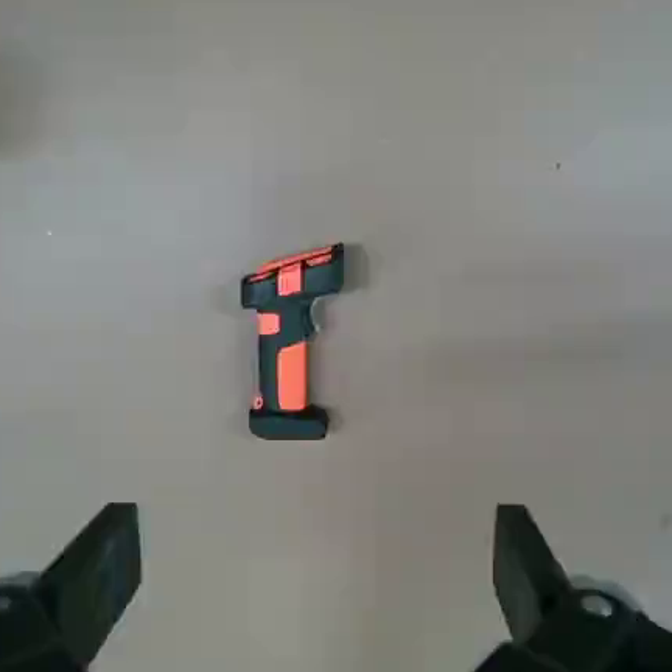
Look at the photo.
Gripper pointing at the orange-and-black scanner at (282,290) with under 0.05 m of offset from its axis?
no
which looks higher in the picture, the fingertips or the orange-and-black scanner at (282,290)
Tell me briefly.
The orange-and-black scanner at (282,290) is higher in the picture.
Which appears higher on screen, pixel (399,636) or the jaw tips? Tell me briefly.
The jaw tips are higher in the picture.
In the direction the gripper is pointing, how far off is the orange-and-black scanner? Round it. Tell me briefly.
Around 0.41 m to go.
